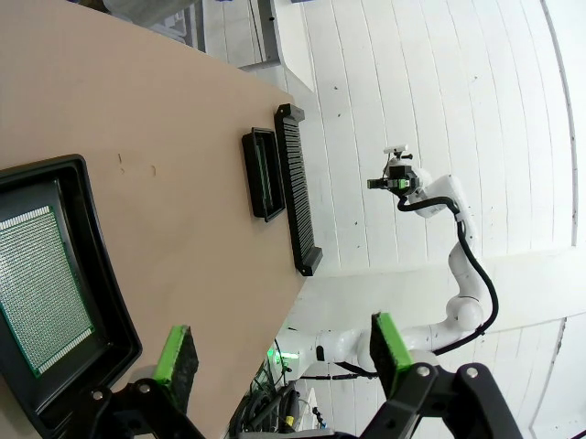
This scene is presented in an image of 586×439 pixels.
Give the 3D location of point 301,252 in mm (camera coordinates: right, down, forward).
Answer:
(25, 80, 915)

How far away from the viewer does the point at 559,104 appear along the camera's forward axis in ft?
5.136

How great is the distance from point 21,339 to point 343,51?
6.847 feet

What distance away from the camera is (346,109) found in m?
1.918

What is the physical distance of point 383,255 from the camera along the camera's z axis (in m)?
2.057

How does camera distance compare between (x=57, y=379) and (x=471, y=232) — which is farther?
(x=471, y=232)

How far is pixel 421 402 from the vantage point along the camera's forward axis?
7.9 cm

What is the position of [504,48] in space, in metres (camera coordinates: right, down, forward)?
(1.351, -1.117, 1.592)

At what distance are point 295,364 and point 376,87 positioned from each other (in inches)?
63.01

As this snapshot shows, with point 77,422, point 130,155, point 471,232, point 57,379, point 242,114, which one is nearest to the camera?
point 77,422

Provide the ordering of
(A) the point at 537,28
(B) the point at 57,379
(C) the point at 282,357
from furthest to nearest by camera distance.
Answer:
(A) the point at 537,28 > (C) the point at 282,357 > (B) the point at 57,379

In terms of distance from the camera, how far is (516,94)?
164.2cm

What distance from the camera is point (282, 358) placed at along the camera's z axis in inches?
41.65

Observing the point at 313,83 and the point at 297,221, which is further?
the point at 313,83

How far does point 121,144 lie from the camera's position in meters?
0.309

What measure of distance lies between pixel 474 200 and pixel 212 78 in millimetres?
1830

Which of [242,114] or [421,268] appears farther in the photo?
[421,268]

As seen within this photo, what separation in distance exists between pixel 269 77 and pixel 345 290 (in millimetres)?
1445

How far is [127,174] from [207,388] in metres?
0.310

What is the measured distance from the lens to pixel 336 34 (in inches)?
71.76

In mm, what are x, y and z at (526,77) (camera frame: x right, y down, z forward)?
(1490, -940, 1596)

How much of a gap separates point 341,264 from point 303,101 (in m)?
1.075

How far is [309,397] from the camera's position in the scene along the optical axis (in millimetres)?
1285
